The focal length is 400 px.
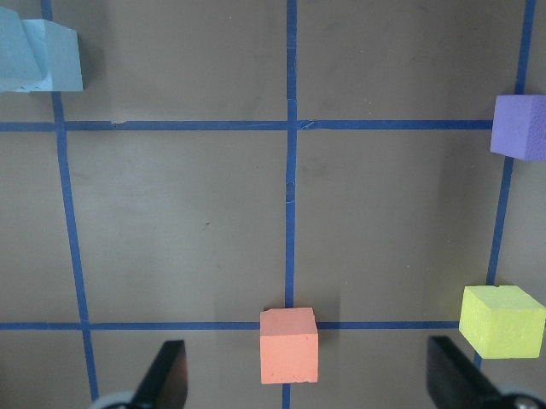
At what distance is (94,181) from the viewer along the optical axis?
0.43 meters

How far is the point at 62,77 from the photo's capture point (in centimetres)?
36.7

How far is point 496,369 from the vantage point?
49.8 centimetres

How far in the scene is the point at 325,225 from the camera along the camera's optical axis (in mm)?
447

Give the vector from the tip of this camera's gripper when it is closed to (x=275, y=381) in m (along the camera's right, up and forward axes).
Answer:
(-0.011, -0.133, 0.266)

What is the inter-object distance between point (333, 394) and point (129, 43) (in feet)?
1.55

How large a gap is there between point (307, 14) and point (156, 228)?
27.7 cm

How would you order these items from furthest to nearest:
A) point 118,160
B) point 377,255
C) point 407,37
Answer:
point 377,255, point 118,160, point 407,37

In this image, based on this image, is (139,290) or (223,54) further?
(139,290)

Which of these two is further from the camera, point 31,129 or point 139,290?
point 139,290

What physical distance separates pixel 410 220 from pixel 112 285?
13.87 inches

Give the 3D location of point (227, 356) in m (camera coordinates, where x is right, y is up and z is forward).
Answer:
(-0.059, -0.188, 0.490)

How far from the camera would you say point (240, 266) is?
0.46m

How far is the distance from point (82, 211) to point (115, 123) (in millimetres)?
108

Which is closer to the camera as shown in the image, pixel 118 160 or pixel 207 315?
pixel 118 160

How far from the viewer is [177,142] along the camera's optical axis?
1.387 feet

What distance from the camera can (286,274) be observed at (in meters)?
0.46

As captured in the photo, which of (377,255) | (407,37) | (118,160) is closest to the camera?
(407,37)

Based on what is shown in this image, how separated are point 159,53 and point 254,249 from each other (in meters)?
0.23

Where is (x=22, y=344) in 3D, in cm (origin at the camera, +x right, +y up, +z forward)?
(-31.0, -17.2, 48.4)

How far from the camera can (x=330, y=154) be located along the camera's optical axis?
427 millimetres

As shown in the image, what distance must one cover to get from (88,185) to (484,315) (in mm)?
450

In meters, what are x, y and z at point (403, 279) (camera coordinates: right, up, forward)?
(0.151, -0.088, 0.465)

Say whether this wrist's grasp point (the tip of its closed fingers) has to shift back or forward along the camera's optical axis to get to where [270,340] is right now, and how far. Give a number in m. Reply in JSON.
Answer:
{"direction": "forward", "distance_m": 0.254}

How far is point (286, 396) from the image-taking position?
50.6 centimetres

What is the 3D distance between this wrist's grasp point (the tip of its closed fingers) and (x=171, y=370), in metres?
0.06

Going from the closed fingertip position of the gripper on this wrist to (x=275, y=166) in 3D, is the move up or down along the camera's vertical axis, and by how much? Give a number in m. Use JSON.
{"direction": "up", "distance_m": 0.099}
